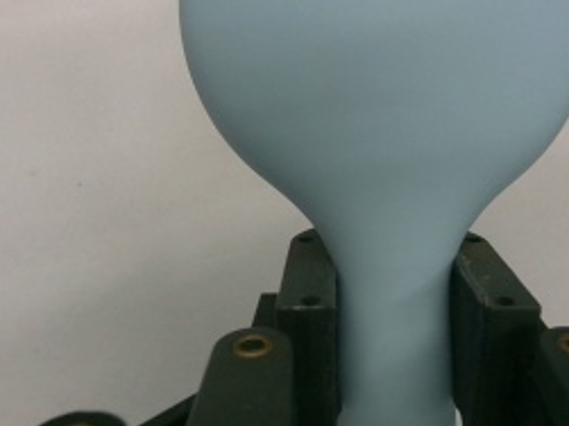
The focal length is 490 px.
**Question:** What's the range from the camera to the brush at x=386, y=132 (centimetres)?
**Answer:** 7.8 cm

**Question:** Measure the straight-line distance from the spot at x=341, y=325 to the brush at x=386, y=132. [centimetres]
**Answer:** 3.6 cm

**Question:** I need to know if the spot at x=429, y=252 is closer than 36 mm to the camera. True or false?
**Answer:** false

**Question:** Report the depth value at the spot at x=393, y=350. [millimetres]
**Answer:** 84 mm

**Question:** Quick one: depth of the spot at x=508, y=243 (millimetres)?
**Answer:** 201 mm

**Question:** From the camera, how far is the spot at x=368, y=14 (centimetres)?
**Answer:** 7.3 cm

